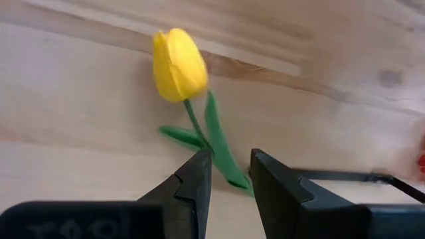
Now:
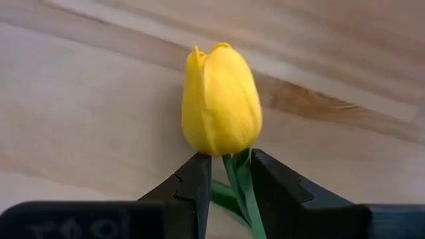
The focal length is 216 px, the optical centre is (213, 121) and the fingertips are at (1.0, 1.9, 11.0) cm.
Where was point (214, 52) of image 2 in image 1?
[171, 31]
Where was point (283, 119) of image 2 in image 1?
[217, 80]
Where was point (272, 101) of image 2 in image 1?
[208, 68]
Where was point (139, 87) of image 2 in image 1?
[115, 64]
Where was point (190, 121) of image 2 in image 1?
[161, 77]
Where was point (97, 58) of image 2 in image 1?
[80, 46]
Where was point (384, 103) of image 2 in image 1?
[280, 64]
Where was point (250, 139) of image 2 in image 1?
[201, 83]
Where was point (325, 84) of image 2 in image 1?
[241, 54]
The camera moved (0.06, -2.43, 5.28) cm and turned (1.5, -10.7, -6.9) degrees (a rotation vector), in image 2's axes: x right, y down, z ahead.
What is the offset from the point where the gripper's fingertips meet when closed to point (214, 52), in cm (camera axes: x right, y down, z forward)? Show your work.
In image 1: (171, 31)
Lens distortion: too large to triangulate
Estimated depth ≈ 9.0 cm
Right of the camera = (x - centre x) × depth / focal length = (214 - 213) × 9.0 / 216 = 0.0 cm
Down from the camera = (y - centre y) × depth / focal length = (52 - 121) × 9.0 / 216 = -2.9 cm
From the fingertips = (right, down, depth) - fingertips = (0.0, -2.9, 9.0) - (1.0, 1.9, 11.0) = (-1.0, -4.8, -2.0) cm
Would the fingertips close on that exact spot? no
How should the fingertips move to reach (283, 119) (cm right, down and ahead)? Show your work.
In image 1: (217, 80)
Lens distortion: small
Corrected for the turn = (217, 80) rotated by (-1.5, 10.7, 6.9) degrees = (262, 88)
Shift in y = 88 - 119 = -31 px
Pixels from centre = 88 - 121 = -33 px
Depth = (focal length × move down - pixels from centre × move ahead) / shift = (216 × (-2.43) - (-33) × 5.28) / (-31) = (-524.88 - (-174.24)) / (-31) = -350.64 / (-31) = 11.3 cm
Right of the camera = (x - centre x) × depth / focal length = (283 - 213) × 11.3 / 216 = 3.7 cm
Down from the camera = (y - centre y) × depth / focal length = (119 - 121) × 11.3 / 216 = -0.1 cm
From the fingertips = (right, down, depth) - fingertips = (3.7, -0.1, 11.3) - (1.0, 1.9, 11.0) = (2.7, -2.0, 0.3) cm
Would the fingertips close on that exact spot? maybe
